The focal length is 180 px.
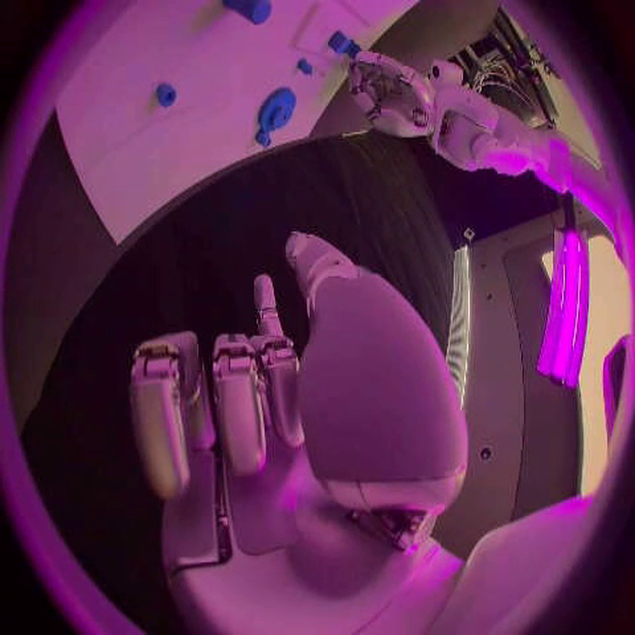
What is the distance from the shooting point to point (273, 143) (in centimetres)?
25.9

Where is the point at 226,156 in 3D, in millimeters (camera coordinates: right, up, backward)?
(-124, 186, -201)

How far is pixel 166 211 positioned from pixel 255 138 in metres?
0.157

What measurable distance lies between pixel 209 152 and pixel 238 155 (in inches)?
2.44

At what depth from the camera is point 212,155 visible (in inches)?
6.94

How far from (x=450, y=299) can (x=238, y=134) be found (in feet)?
7.081

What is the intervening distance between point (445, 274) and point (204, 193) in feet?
6.948

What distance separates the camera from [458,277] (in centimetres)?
178.3

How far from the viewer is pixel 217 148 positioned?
0.174 metres

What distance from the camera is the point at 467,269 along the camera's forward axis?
1763 millimetres

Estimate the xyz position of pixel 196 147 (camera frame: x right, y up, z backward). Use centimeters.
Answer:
(-13.5, 15.8, -14.4)

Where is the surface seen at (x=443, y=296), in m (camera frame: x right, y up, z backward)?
(1.267, 0.159, -1.449)

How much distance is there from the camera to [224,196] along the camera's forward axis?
0.243m

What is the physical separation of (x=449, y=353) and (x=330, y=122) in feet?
5.490

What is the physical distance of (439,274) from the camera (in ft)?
4.779

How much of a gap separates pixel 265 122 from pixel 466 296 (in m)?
2.239

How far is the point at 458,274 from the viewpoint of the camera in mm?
1813

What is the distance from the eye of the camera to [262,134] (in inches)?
8.10
